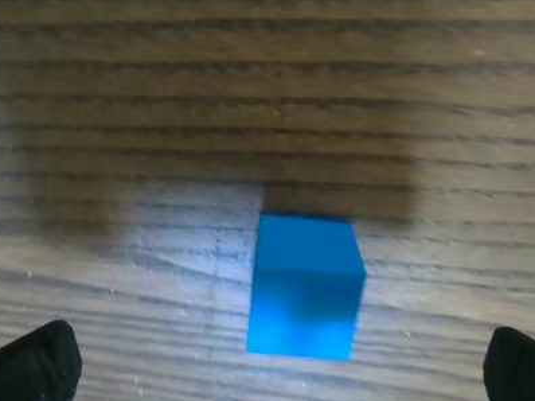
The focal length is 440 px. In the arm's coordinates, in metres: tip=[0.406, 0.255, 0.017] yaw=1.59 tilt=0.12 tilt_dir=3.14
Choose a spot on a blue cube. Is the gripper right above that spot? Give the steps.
Blue cube: at (305, 287)
Going straight down, the gripper lands at: (280, 332)
Error right in the image ~ 0.005 m
Error up in the image ~ 0.012 m
Image right, in the arm's axes = (cos(yaw), sin(yaw)) = (cos(1.59), sin(1.59)) = (-0.019, 1.000)
Image up, in the arm's axes = (-sin(yaw), cos(yaw)) = (-1.000, -0.019)
Move = error right * image right + error up * image up = 0.005 * (-0.019, 1.000) + 0.012 * (-1.000, -0.019) = (-0.012, 0.005) m
New position = tip + move = (0.406, 0.255) + (-0.012, 0.005) = (0.394, 0.260) m
Distance to move = sqrt((-0.012)**2 + 0.005**2) = 0.013 m
Lined up (within 0.02 m)? 0.013 < 0.02, so yes
